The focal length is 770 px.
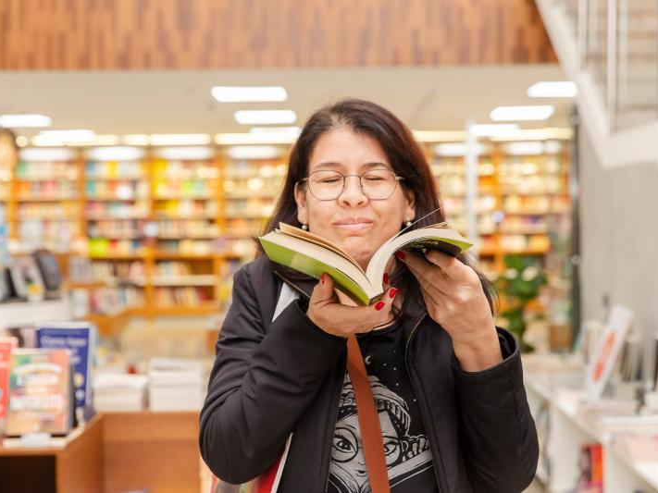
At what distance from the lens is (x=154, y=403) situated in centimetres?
280

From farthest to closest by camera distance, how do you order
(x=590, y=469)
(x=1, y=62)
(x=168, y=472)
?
(x=1, y=62)
(x=590, y=469)
(x=168, y=472)

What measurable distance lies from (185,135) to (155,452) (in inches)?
388

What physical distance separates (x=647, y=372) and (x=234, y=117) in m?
6.90

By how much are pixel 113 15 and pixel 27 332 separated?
4.02 metres

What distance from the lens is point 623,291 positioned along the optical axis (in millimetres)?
4286

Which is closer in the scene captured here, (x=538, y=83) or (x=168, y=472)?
(x=168, y=472)

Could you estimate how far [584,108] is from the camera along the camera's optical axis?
192 inches

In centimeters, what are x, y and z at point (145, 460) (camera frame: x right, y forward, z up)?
(-64, 273, -75)

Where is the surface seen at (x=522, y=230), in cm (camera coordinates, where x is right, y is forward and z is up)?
(313, 1251, 25)

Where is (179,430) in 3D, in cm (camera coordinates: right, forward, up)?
(-53, 276, -65)

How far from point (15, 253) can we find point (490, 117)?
19.5 ft

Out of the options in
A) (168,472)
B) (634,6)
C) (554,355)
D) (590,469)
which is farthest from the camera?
(554,355)

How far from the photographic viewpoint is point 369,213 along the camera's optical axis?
4.20 feet

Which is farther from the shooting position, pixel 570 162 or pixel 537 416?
pixel 570 162

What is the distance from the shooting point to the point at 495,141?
12.3 m

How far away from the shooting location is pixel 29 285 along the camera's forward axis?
4.23m

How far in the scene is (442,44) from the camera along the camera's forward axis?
659 cm

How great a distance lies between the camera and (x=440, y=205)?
146cm

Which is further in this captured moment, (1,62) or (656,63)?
(1,62)

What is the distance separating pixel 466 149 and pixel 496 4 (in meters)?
1.97

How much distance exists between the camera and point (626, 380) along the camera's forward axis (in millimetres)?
3735

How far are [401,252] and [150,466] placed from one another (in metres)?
1.85
